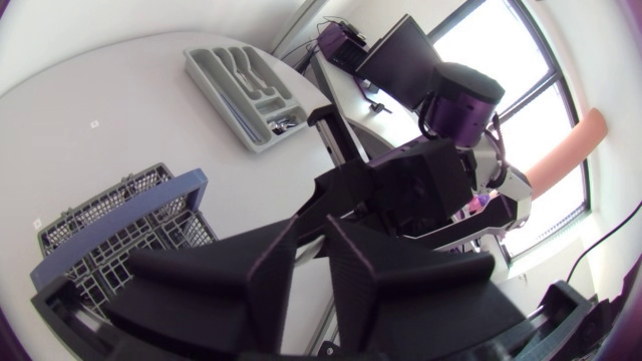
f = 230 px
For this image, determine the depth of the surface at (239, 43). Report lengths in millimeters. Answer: 743 mm
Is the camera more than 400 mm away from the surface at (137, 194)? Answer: nope
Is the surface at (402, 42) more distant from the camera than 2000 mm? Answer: nope
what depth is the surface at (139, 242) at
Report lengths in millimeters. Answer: 192 mm
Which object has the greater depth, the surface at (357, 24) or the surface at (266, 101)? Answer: the surface at (357, 24)
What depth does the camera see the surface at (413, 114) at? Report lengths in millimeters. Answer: 2058 mm
